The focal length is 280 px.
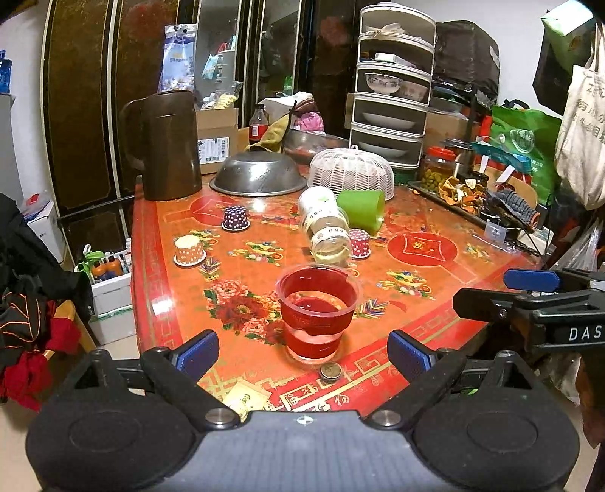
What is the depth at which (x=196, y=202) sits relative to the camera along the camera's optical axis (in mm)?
587

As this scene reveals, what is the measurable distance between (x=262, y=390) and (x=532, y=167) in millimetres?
1169

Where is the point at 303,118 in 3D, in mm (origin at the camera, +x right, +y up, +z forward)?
(3, 482, 819)

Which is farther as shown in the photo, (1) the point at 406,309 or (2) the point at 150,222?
(2) the point at 150,222

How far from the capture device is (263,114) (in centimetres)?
80.1

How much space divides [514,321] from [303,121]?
87.8 cm

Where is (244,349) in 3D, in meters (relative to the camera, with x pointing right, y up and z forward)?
(-0.059, -0.083, 0.273)

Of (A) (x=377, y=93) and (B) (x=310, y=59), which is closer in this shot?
(A) (x=377, y=93)

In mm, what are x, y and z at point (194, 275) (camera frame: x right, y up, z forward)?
(-149, -11, 368)

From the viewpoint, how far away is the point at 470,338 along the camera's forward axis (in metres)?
0.30

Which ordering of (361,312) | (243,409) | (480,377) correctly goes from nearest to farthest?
(480,377), (243,409), (361,312)

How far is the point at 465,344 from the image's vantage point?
0.955 ft

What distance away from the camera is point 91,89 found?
71.4 cm

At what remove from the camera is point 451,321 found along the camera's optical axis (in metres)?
0.32

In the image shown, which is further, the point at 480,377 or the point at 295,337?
the point at 295,337

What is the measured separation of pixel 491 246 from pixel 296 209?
0.43 m

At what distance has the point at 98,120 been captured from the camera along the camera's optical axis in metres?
0.81

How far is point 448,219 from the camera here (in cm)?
60.6

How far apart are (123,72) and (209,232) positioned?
0.96 metres

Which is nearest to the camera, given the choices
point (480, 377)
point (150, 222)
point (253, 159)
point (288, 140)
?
point (480, 377)

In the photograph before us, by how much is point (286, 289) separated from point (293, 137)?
2.395 feet

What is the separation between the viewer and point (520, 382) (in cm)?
7.0

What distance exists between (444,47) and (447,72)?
13.4 cm
